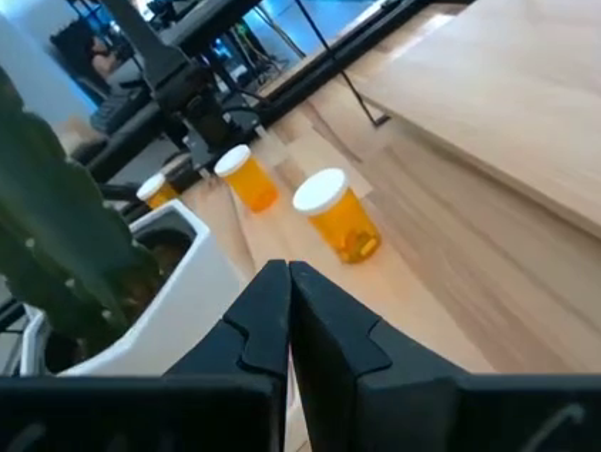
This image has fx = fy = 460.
[INFO] tool tip to the round white cap at [237, 157] along axis (mm): 395
[INFO] tool tip to the white angular pot at [195, 297] along axis (mm): 105
[INFO] left-right and up-down from the gripper axis to the white angular pot at [195, 297] (mm; positive means right and up): [-36, -73]
[INFO] L/R offset from the gripper to the round white cap at [237, 157] (mm; count right as positive): -21
